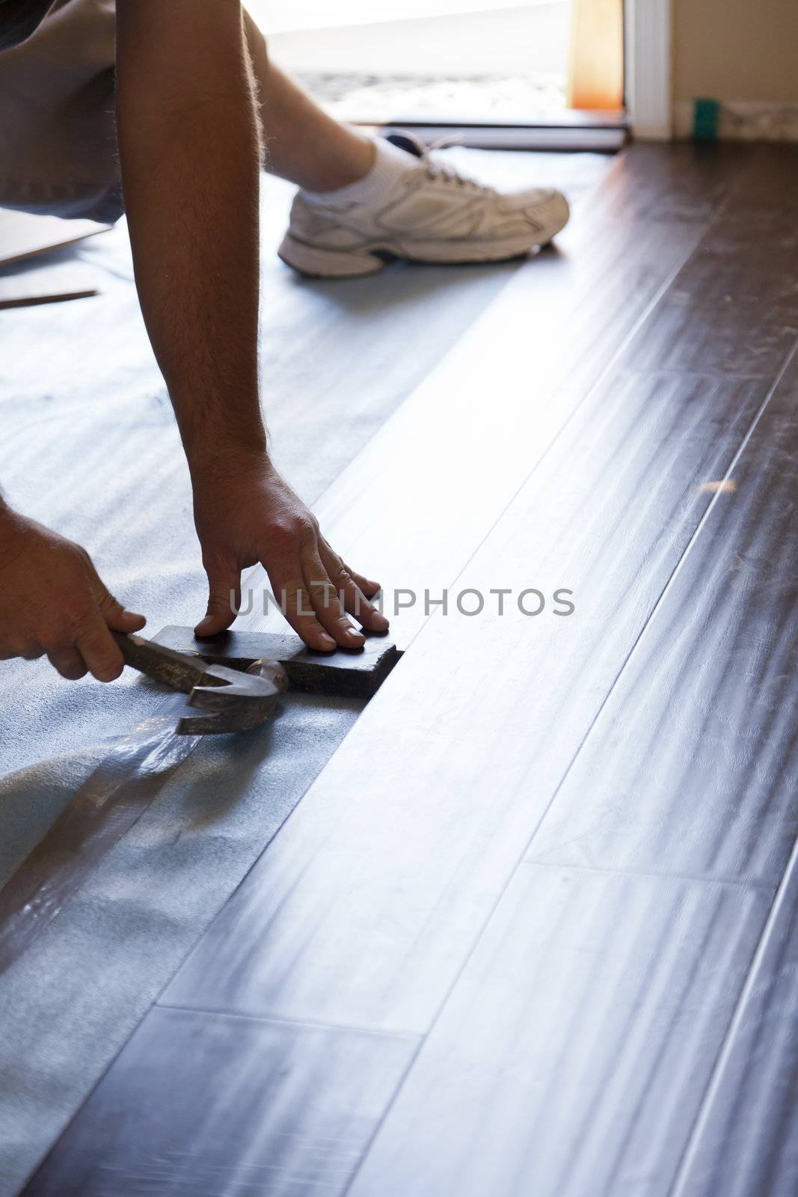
Prompt: Please, the length of the white sneaker seen at (419,221)?
A) 0.2 meters
B) 0.3 meters
Response: B

